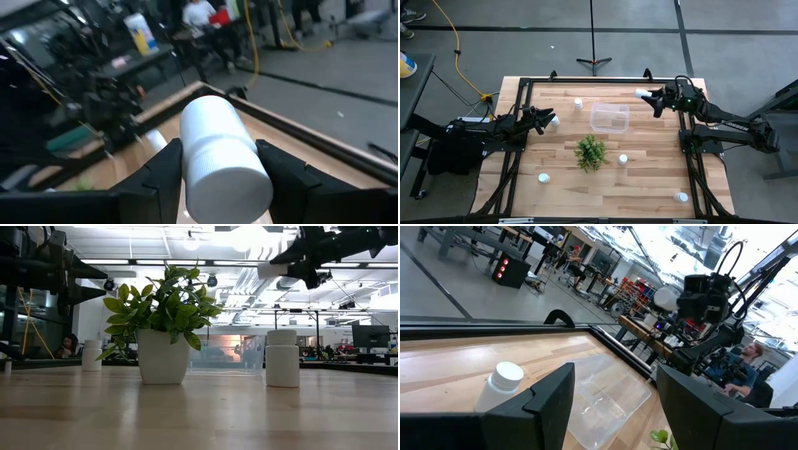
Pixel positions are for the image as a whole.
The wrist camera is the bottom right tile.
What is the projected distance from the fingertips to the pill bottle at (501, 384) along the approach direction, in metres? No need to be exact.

The pill bottle at (501, 384) is 0.12 metres ahead.

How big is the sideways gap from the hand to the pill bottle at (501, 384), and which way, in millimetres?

133 millimetres to the left, more or less.

